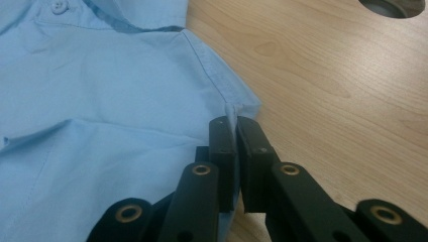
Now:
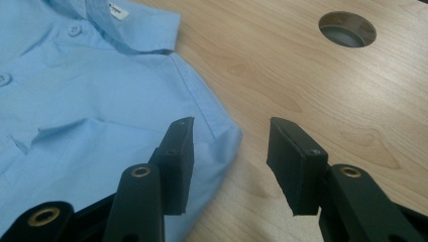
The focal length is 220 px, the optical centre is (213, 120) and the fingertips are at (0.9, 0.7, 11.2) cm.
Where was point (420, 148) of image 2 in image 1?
out of view
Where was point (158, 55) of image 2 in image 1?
[167, 33]
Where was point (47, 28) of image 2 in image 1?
[25, 5]
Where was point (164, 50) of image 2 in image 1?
[173, 27]
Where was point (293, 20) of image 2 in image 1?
out of view
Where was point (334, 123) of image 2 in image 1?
[392, 109]
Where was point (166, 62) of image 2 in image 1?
[178, 41]
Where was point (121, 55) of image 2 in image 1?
[120, 35]
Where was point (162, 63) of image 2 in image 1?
[171, 41]
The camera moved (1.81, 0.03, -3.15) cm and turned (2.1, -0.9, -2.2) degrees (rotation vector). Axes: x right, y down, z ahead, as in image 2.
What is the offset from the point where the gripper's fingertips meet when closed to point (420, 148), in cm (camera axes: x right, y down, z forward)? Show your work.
Same point in image 1: out of view, so can't triangulate
Depth ~ 14.2 cm
Right of the camera = (x - centre x) * depth / focal length = (420 - 213) * 14.2 / 220 = 13.4 cm
Down from the camera = (y - centre y) * depth / focal length = (148 - 120) * 14.2 / 220 = 1.8 cm
Offset = (right, down, depth) - fingertips = (13.4, 1.8, 14.2) - (0.9, 0.7, 11.2) = (12.5, 1.1, 3.0) cm
Between the fingers? no
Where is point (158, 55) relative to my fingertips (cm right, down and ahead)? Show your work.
Same point in image 1: (167, 33)
Lens distortion: small
Without the rotation = (167, 33) rotated by (-2.1, 0.9, 2.2) degrees = (174, 41)
Disparity in x = 174 - 158 = 16 px
Pixels from centre = 174 - 213 = -39 px
Depth = (focal length * move right - pixels from centre * move ahead) / disparity = (220 * 1.81 - (-39) * (-3.15)) / 16 = (398.2 - 122.85) / 16 = 275.35 / 16 = 17.2 cm
Right of the camera = (x - centre x) * depth / focal length = (158 - 213) * 17.2 / 220 = -4.3 cm
Down from the camera = (y - centre y) * depth / focal length = (55 - 120) * 17.2 / 220 = -5.1 cm
Offset = (right, down, depth) - fingertips = (-4.3, -5.1, 17.2) - (0.9, 0.7, 11.2) = (-5.2, -5.8, 6.0) cm
Between the fingers? no
